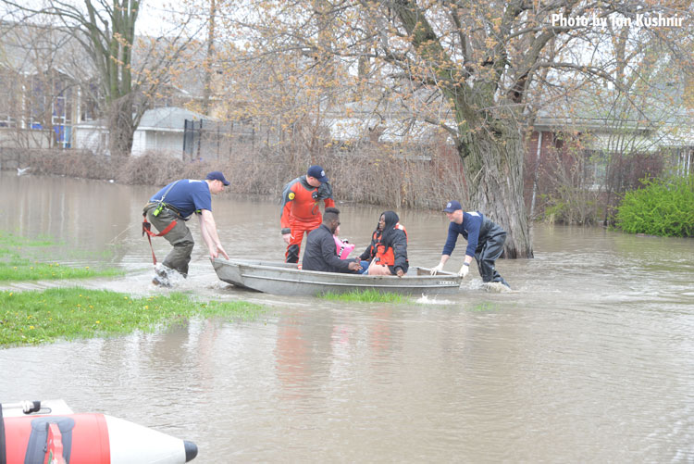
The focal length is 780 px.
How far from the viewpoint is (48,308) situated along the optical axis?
28.6 feet

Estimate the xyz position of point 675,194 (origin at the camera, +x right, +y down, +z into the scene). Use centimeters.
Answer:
(958, -111, 2278)

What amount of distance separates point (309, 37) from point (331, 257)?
5.57 m

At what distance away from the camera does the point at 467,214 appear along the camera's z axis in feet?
39.0

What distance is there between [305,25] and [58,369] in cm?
981

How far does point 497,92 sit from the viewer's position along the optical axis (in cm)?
1944

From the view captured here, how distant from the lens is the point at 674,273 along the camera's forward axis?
48.7ft

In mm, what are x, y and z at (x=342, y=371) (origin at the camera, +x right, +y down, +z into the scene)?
(-37, 1232, 6898)

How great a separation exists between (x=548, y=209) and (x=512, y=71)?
36.5 ft

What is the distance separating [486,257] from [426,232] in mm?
10054

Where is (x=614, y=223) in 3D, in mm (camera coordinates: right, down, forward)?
(8600, -267, 25109)

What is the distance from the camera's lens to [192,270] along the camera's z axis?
1369cm

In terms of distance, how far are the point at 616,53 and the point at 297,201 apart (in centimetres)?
719

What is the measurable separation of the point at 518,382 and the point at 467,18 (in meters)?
9.48

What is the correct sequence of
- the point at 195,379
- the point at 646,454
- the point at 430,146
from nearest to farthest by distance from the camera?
the point at 646,454
the point at 195,379
the point at 430,146

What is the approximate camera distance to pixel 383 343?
8039 mm

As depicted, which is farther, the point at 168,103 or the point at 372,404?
the point at 168,103

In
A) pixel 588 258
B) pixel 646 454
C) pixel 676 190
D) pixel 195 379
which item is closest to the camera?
pixel 646 454

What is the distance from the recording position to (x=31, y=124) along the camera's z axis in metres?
53.8

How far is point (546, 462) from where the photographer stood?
4.97 metres

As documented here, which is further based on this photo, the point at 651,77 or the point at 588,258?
the point at 651,77

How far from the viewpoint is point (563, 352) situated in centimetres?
788

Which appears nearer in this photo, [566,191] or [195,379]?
[195,379]
